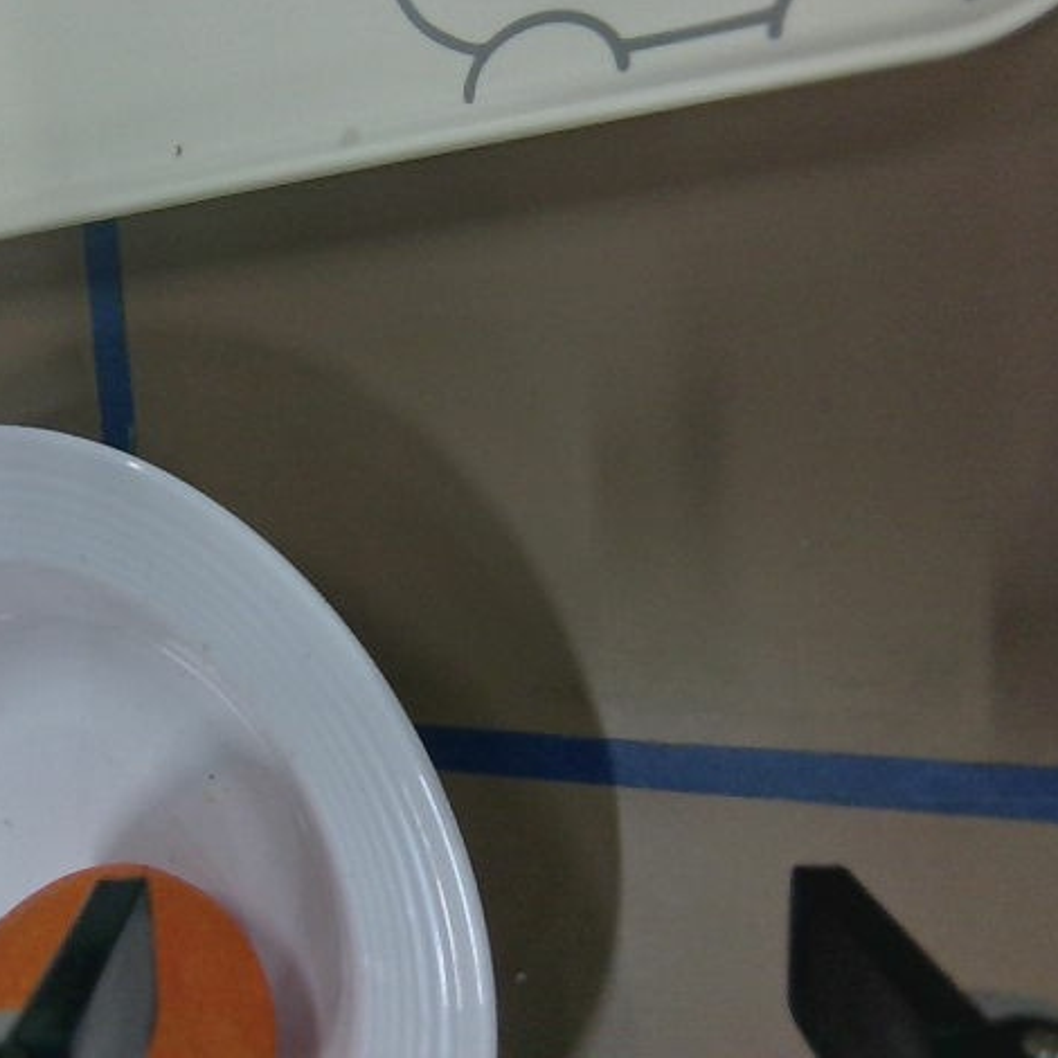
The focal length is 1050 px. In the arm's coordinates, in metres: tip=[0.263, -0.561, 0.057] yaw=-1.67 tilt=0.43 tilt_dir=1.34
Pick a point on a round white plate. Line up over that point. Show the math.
Round white plate: pixel (14, 662)
Going straight down, the gripper lands at: (563, 785)
Gap right in the picture ≈ -0.132 m
Gap up in the picture ≈ 0.020 m
Picture right, in the arm's axes = (cos(yaw), sin(yaw)) = (cos(-1.67), sin(-1.67)) = (-0.099, -0.995)
Picture up, in the arm's axes = (-sin(yaw), cos(yaw)) = (0.995, -0.099)
Move = gap right * picture right + gap up * picture up = -0.132 * (-0.099, -0.995) + 0.020 * (0.995, -0.099) = (0.033, 0.129) m
New position = tip + move = (0.263, -0.561) + (0.033, 0.129) = (0.296, -0.432) m
Distance to move = sqrt(0.033^2 + 0.129^2) = 0.133 m
Lined up already (within 0.02 m)? 0.133 >= 0.02, so no
